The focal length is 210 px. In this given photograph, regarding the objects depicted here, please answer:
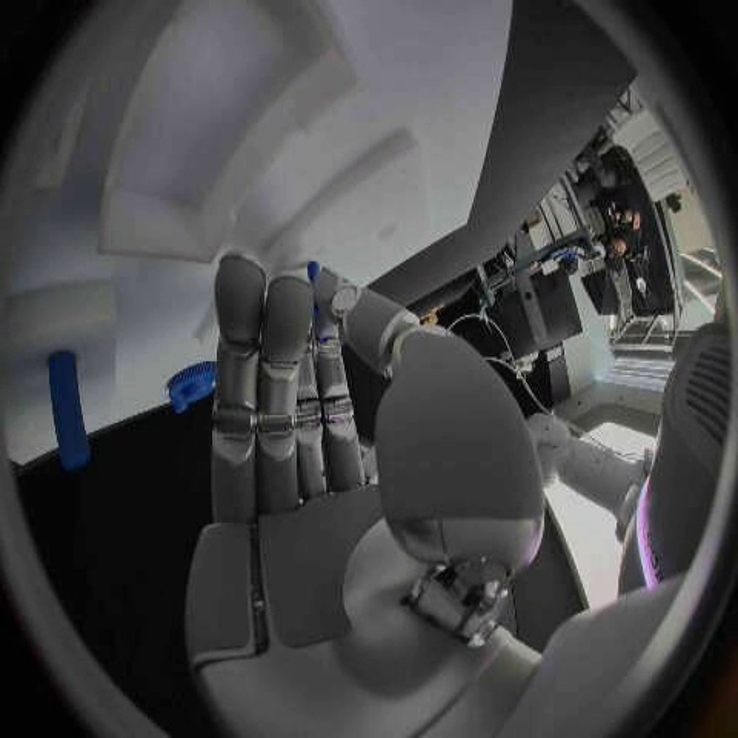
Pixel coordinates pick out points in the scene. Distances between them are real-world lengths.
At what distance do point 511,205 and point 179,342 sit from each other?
1.183 ft

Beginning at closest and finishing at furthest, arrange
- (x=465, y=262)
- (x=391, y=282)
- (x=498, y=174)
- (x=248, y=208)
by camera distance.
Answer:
(x=248, y=208), (x=498, y=174), (x=391, y=282), (x=465, y=262)

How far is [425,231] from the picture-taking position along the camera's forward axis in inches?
6.69

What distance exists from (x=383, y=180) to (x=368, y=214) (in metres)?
0.022

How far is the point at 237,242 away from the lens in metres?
0.079

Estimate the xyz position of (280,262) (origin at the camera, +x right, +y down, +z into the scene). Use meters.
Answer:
(-0.048, -0.050, 0.110)

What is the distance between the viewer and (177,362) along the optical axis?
0.137 meters

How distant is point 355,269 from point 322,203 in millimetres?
95

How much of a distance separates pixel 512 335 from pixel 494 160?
1.156 m

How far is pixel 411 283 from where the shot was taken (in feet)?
1.196

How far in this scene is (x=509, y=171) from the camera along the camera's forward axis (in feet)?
0.393

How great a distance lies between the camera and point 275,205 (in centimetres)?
7.4

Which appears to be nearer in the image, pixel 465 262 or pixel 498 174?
pixel 498 174

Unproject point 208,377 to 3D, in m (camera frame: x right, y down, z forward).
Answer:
(-0.161, 0.008, 0.180)

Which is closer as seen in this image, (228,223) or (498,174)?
(228,223)

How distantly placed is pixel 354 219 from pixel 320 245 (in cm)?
2.4

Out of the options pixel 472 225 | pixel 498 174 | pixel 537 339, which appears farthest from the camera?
pixel 537 339

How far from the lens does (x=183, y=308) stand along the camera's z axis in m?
0.092

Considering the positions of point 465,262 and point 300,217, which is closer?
point 300,217

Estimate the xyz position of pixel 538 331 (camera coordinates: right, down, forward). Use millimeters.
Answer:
(900, -151, 826)

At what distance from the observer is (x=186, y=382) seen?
0.529 ft

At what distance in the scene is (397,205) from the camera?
114 mm

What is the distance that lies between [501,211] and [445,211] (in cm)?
13.0
